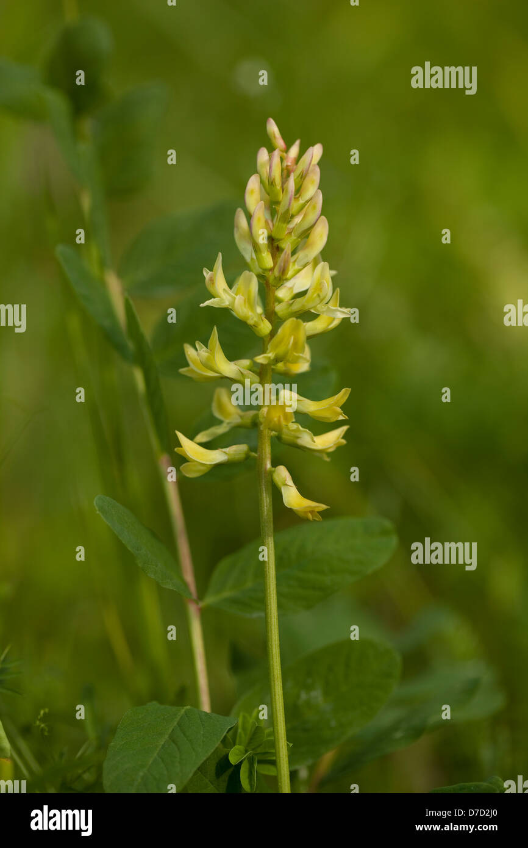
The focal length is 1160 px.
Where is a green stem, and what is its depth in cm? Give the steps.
Pixel: (163, 469)
Edge pixels: (83, 130), (210, 711)
Size in pixels = sqrt((210 - 83)^2 + (711 - 130)^2) = 595 px
Physical size: about 13.4 cm
Depth = focal length * physical size / size in pixels = 1160 * 13.4 / 595 = 26.1 cm
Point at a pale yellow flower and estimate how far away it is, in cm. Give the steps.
Pixel: (215, 363)
Edge pixels: (186, 354), (258, 377)
Size in pixels = sqrt((258 - 186)^2 + (377 - 354)^2) = 76 px
Physical size: about 1.4 cm
Depth = focal length * physical size / size in pixels = 1160 * 1.4 / 76 = 21.4 cm
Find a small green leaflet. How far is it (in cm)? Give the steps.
Pixel: (142, 545)
Edge pixels: (97, 495), (189, 597)
Size in pixels = sqrt((189 - 97)^2 + (597 - 495)^2) = 137 px
Physical size: about 2.6 cm
Depth = focal length * physical size / size in pixels = 1160 * 2.6 / 137 = 22.0 cm
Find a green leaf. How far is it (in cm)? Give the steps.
Pixel: (303, 565)
Edge pixels: (203, 601), (393, 535)
Size in pixels = sqrt((393 - 203)^2 + (601 - 535)^2) = 201 px
Physical size: about 4.3 cm
Depth = focal length * physical size / size in pixels = 1160 * 4.3 / 201 = 24.8 cm
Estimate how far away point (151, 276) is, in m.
0.315
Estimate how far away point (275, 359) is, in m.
0.217
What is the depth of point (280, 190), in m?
0.226
